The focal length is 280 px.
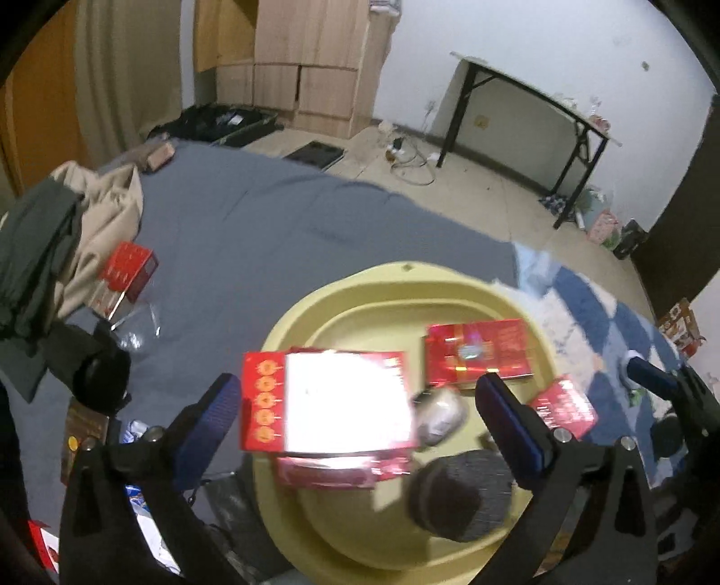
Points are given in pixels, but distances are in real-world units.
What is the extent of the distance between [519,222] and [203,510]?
4.923ft

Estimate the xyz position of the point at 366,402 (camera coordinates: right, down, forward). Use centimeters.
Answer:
(0.5, 5.1, 12.6)

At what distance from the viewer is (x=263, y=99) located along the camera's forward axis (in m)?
1.285

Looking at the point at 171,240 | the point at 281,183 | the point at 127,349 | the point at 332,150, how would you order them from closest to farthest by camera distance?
the point at 127,349 → the point at 171,240 → the point at 281,183 → the point at 332,150

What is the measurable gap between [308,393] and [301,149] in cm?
131.7

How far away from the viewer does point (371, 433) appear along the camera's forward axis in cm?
11.7

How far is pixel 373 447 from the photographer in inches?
4.45

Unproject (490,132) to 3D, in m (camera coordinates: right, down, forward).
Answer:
(0.854, -1.029, 1.368)

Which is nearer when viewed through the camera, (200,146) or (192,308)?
(192,308)

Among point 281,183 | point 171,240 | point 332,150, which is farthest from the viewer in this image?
point 332,150

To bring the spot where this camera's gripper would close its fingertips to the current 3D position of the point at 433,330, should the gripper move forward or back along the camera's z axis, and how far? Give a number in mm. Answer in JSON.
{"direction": "forward", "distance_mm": 73}

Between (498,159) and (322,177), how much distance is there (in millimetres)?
1666

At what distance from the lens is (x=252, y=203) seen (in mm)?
286

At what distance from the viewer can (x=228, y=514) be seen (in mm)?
124

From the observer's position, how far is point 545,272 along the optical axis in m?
0.280

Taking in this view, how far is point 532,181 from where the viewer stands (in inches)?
56.82

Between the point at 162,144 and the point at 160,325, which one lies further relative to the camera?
the point at 162,144

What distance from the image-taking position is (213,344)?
7.58 inches

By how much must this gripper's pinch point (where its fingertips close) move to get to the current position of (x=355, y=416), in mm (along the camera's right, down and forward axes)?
(0, 22, -9)

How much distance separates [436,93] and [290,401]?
184.8 centimetres

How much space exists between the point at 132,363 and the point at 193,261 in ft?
0.372

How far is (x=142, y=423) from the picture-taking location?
0.142m

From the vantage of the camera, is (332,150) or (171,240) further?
(332,150)

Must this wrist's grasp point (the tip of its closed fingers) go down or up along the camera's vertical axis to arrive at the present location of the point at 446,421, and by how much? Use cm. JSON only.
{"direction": "down", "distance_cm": 4.1}

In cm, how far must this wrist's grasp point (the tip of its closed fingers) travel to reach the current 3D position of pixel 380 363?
1.5

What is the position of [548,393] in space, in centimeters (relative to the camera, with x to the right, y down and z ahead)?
(14.7, 7.4, 16.3)

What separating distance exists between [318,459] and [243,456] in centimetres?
7.2
